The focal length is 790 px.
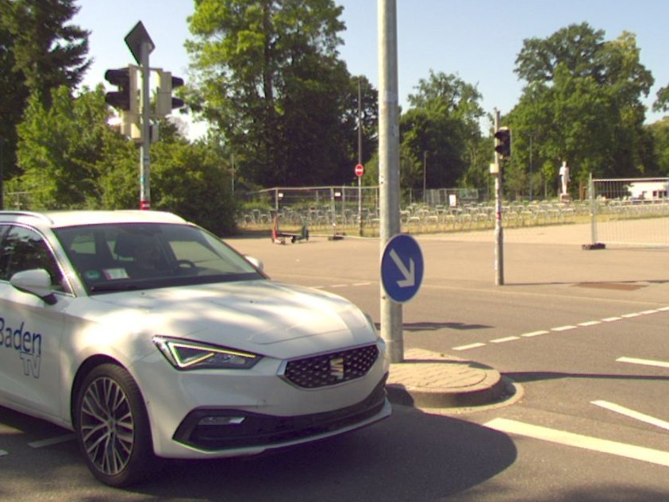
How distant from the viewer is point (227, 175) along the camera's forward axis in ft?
110

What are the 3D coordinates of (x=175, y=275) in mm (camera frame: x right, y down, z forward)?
(-1061, 153, 5312)

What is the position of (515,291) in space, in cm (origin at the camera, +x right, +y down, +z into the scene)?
(343, 73, 1513)

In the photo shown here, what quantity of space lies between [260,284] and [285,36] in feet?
189

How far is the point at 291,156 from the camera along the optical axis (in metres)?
61.0

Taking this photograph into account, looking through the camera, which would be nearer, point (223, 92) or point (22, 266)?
point (22, 266)

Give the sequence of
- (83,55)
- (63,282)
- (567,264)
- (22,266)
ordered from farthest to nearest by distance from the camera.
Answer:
1. (83,55)
2. (567,264)
3. (63,282)
4. (22,266)

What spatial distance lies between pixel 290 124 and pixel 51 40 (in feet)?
67.3

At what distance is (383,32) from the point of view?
6.70 meters

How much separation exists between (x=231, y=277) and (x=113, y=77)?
5.21m

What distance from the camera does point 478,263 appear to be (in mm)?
20570

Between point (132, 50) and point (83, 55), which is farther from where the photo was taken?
point (83, 55)

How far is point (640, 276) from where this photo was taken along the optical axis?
661 inches

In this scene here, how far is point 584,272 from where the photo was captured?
17.7 m

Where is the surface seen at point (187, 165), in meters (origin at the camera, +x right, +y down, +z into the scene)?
(-6.12, -3.48, 32.96)

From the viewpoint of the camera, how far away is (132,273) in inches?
204

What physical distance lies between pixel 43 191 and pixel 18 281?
35275mm

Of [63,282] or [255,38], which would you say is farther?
[255,38]

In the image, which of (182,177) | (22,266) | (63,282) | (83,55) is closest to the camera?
(22,266)

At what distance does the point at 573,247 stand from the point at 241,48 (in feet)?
124

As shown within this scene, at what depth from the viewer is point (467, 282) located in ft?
55.4

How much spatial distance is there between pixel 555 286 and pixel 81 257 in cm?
1140

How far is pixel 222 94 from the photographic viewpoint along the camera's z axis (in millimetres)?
58101
